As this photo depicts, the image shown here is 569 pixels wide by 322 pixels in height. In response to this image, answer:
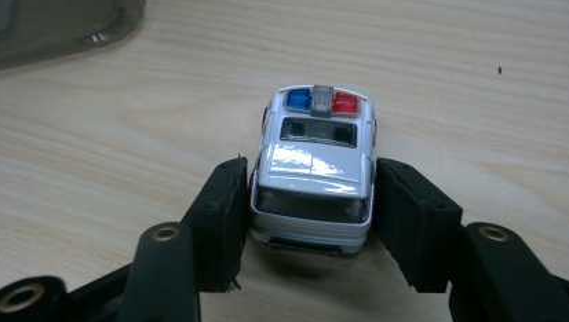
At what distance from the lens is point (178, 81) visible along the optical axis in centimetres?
14.6

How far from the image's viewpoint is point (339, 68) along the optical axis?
0.483ft

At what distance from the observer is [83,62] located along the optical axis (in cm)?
15.5

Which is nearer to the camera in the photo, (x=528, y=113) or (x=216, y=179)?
(x=216, y=179)

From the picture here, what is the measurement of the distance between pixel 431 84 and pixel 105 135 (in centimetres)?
15.2

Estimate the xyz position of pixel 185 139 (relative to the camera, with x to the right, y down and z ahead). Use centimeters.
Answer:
(-4.3, -0.9, 13.1)

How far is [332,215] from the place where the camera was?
8.0 cm

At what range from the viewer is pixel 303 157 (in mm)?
84

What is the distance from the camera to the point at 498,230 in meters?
0.07

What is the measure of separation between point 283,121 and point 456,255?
2.24 inches

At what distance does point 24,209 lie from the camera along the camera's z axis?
117 mm

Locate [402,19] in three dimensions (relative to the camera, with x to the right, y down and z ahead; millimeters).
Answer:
(65, -77, 163)

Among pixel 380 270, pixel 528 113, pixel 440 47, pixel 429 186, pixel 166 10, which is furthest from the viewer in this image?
pixel 166 10

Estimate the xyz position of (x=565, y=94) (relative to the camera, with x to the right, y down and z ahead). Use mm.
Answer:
(128, -31, 135)

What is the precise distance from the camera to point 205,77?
147 millimetres

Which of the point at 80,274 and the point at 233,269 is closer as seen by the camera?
the point at 233,269

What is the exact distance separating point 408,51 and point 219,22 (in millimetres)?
103

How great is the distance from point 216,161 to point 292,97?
0.05 m

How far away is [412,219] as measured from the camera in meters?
0.07

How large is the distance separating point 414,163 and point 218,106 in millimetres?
89

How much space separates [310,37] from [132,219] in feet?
0.40

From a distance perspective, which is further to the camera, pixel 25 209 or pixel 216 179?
pixel 25 209

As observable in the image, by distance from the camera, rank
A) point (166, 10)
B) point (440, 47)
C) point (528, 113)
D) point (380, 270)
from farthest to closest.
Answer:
1. point (166, 10)
2. point (440, 47)
3. point (528, 113)
4. point (380, 270)
